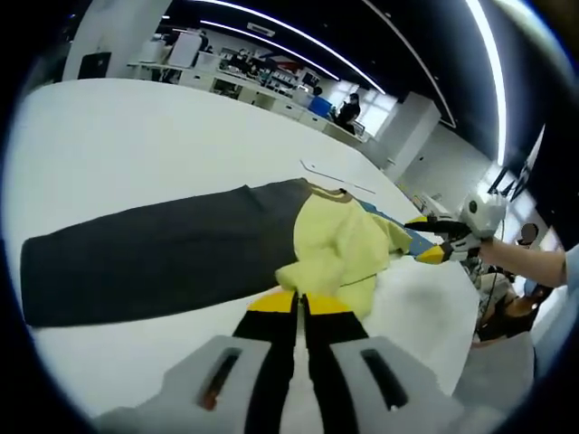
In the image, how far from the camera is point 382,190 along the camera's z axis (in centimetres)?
70.1

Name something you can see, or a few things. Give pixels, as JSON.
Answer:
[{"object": "yellow garment", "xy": [338, 249]}]

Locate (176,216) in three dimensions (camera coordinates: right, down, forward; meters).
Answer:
(-0.132, 0.004, 0.177)

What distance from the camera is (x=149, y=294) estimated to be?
0.106 m

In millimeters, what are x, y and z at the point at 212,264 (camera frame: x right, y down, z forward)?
(-80, 48, 160)

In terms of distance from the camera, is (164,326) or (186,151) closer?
(164,326)

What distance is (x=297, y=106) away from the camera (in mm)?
2115

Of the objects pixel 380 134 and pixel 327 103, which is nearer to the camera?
pixel 327 103

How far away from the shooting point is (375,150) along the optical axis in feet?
9.030

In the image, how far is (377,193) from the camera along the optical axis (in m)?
0.632

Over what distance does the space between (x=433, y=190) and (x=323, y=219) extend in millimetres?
4971

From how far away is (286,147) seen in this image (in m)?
0.521

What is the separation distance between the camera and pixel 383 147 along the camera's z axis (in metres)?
2.713

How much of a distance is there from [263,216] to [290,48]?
252.85 inches

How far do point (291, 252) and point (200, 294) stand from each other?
11.7cm

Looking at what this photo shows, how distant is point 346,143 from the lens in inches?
112.31

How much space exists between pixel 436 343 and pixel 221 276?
34.2cm

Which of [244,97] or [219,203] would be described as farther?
[244,97]
